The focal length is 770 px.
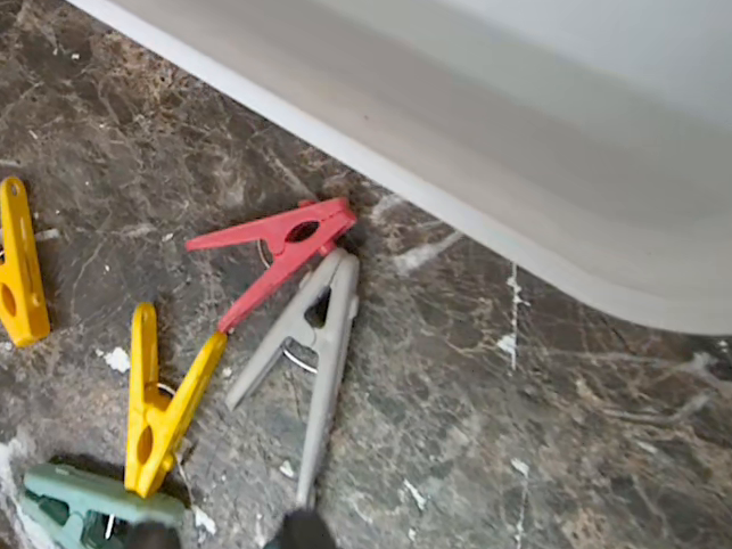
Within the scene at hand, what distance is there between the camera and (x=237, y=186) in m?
0.25

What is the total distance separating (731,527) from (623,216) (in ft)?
0.26

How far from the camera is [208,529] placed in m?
0.26

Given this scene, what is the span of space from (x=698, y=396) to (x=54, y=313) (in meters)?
0.20

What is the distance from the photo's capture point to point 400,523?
0.25m

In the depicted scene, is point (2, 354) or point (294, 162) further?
point (2, 354)

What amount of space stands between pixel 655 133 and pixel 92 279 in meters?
0.18

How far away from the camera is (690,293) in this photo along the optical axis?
17.5 cm

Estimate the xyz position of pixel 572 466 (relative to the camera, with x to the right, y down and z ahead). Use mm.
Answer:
(54, 47, 241)

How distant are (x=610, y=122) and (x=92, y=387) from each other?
18.7cm

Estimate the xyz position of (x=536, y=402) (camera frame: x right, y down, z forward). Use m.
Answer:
(0.046, 0.031, 0.241)

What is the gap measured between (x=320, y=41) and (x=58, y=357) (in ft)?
0.46

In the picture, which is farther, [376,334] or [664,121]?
[376,334]

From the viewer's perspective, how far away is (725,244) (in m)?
0.22

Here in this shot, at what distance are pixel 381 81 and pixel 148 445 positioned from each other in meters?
0.14

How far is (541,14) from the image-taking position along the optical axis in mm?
230

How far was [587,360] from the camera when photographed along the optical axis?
0.782 ft

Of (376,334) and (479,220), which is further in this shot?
(376,334)

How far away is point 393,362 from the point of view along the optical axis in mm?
248

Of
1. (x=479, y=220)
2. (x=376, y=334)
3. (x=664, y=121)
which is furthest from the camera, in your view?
(x=376, y=334)

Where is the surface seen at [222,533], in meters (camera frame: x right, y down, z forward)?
(-0.049, 0.076, 0.263)

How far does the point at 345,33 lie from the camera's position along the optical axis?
240 millimetres

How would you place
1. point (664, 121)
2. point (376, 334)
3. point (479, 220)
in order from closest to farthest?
1. point (479, 220)
2. point (664, 121)
3. point (376, 334)
